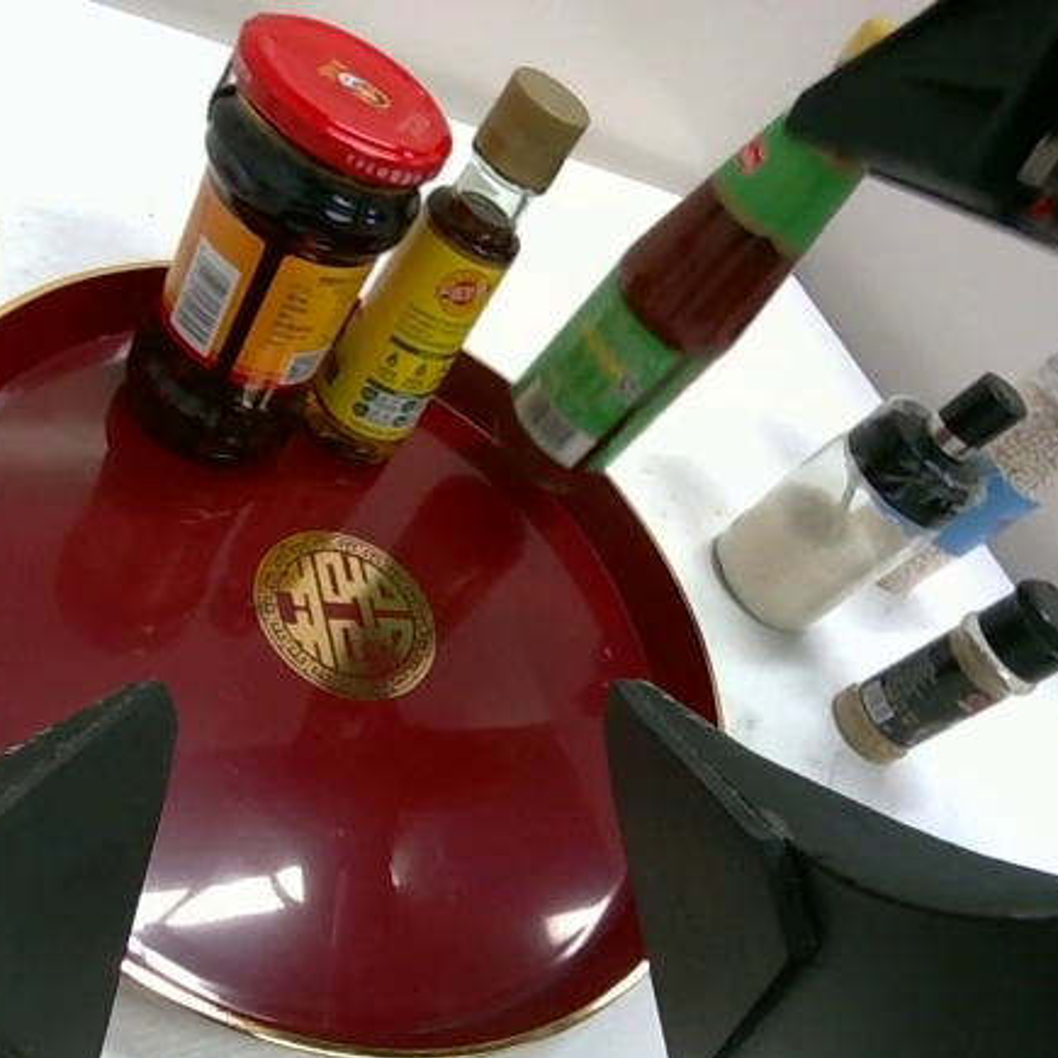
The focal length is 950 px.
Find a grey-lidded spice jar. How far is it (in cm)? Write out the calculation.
Pixel: (1030, 633)
Edge pixels: (944, 636), (982, 711)
Span in the image = √((982 − 944)² + (711 − 636)²) = 84 px
True span ≈ 3.6 cm
Distance from the camera = focal length × true span / span in the image = 950 × 3.6 / 84 = 40.7 cm
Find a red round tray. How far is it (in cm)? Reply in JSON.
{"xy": [387, 876], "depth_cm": 28.6}
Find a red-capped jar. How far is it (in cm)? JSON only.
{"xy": [327, 134], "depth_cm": 24.6}
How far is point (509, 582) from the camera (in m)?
0.39
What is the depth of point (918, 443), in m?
0.40
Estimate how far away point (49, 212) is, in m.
0.38
